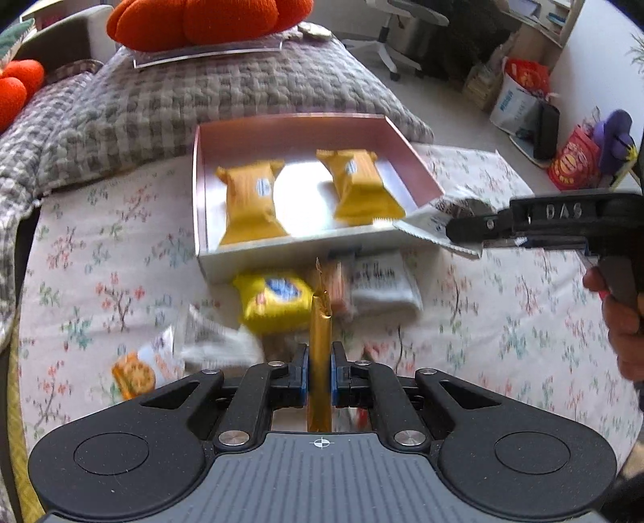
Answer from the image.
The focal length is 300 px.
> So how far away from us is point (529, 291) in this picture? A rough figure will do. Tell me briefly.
31 cm or so.
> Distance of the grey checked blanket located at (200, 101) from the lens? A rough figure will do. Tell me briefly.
Approximately 30 cm.
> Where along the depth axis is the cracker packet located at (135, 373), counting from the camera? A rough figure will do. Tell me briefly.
19 cm or so.
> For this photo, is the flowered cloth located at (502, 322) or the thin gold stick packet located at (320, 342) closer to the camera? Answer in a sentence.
The thin gold stick packet is the nearer one.
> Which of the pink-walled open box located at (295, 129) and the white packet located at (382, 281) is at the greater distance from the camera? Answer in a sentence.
My answer is the pink-walled open box.
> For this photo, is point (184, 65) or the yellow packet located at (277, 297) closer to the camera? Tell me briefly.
The yellow packet located at (277, 297).
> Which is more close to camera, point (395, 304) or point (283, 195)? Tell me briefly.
Should be point (395, 304).
